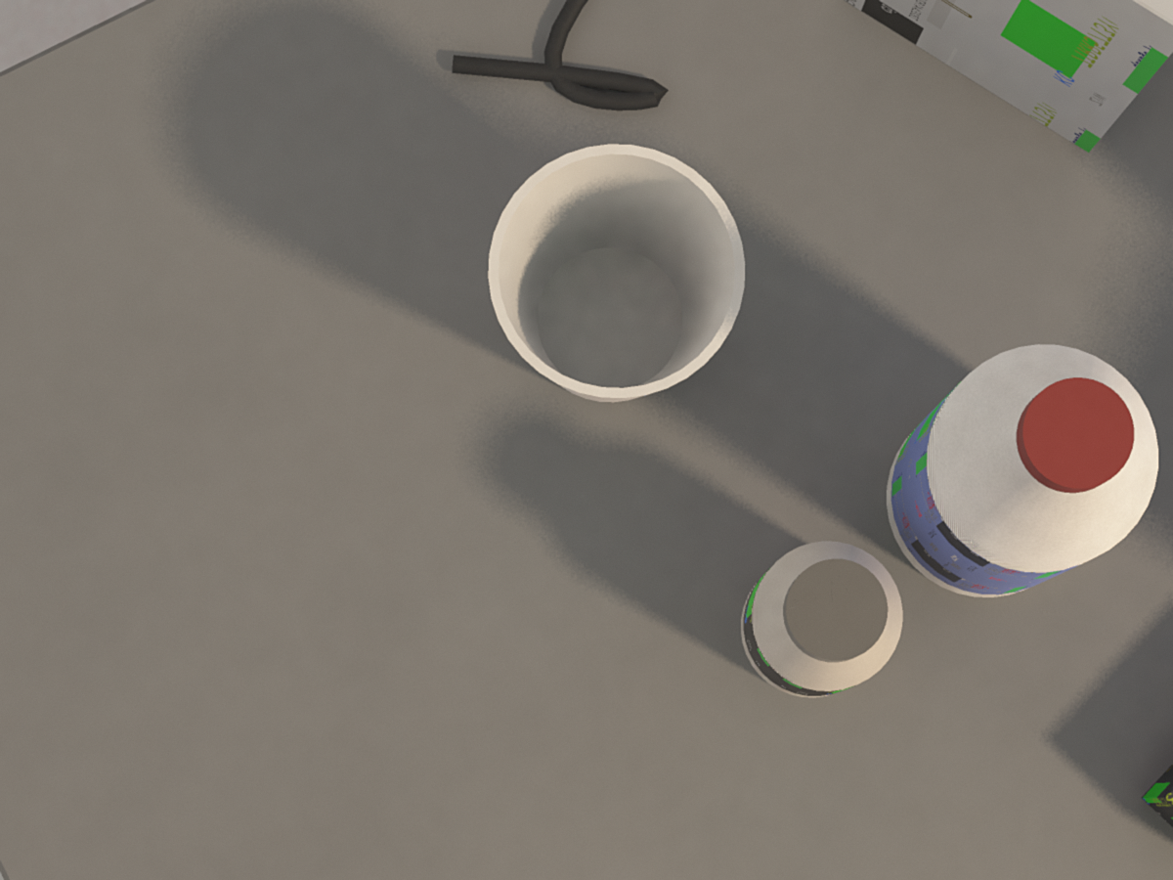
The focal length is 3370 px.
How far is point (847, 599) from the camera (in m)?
0.991
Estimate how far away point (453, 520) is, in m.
1.090
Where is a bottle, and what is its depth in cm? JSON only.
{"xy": [821, 620], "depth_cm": 99.0}
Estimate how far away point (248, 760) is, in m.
1.080
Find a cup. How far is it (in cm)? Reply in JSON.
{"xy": [616, 272], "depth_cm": 109.5}
